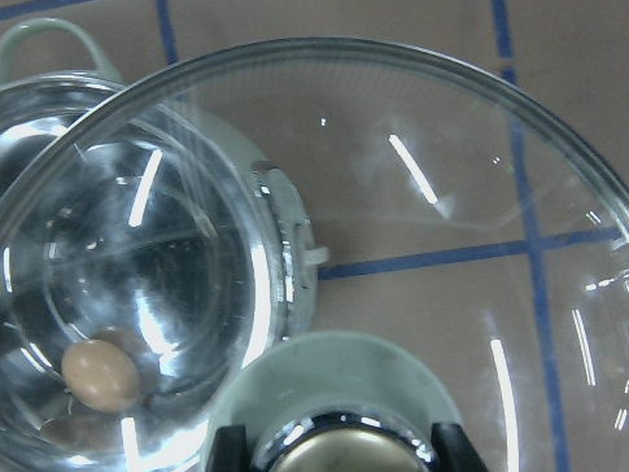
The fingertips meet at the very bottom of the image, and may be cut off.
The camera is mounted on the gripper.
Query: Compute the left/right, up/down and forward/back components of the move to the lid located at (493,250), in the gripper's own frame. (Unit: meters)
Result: Right 0.132m, up 0.026m and forward 0.278m.
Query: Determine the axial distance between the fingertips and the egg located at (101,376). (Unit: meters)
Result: ~0.196m.
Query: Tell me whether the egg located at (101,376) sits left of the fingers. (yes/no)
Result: Yes.
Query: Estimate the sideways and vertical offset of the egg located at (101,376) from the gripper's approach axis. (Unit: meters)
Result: Left 0.127m and down 0.041m.
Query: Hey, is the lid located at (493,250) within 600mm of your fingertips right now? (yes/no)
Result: Yes.
